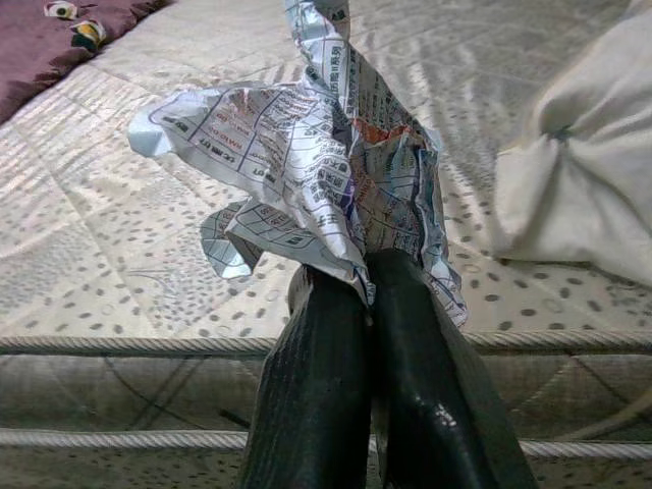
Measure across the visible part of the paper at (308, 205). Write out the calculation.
True size ≈ 8.1 cm
Opposite edges: (215, 269), (422, 128)
Size in the image = √((422 - 215)² + (269 - 128)²) = 250 px
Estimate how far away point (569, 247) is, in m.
0.26
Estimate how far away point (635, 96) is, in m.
0.24
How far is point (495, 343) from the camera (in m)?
0.24
